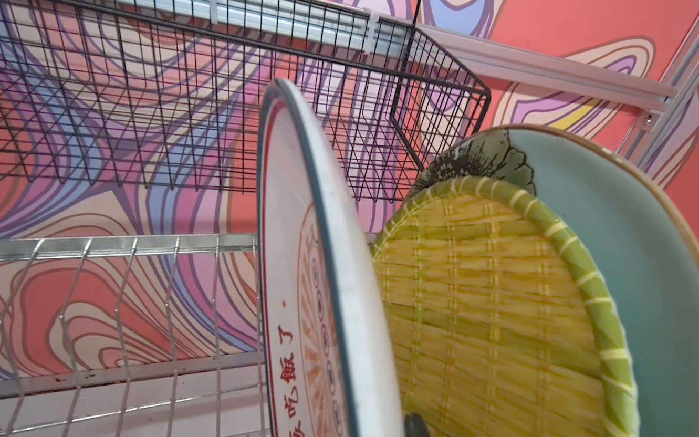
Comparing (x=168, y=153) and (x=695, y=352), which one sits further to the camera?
(x=168, y=153)

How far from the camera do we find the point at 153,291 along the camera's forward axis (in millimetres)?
489

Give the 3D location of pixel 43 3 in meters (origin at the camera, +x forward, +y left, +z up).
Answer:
(0.319, 0.243, 0.162)

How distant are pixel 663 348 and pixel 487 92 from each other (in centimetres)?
16.7

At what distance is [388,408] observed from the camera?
61mm

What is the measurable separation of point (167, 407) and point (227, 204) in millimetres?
267

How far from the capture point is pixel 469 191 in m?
0.168

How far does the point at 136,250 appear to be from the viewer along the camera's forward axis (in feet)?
0.772

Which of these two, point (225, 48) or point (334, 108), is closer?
point (225, 48)

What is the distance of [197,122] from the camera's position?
393 mm

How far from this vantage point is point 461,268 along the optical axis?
176 mm

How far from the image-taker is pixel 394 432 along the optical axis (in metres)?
0.060

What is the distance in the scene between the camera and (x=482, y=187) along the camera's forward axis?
159 millimetres

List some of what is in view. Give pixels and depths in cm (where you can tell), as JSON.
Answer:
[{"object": "orange-sunburst plate", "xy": [316, 301]}, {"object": "pale aqua plate", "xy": [665, 301], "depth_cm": 9.4}, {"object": "yellow woven-look plate", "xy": [490, 334], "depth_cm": 15.4}]

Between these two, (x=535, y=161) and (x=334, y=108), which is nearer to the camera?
(x=535, y=161)

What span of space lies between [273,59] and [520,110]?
0.317 meters

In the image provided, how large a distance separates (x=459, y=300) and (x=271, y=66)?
0.300 meters

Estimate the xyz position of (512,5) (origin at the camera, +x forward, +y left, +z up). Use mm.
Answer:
(387, -184, 222)
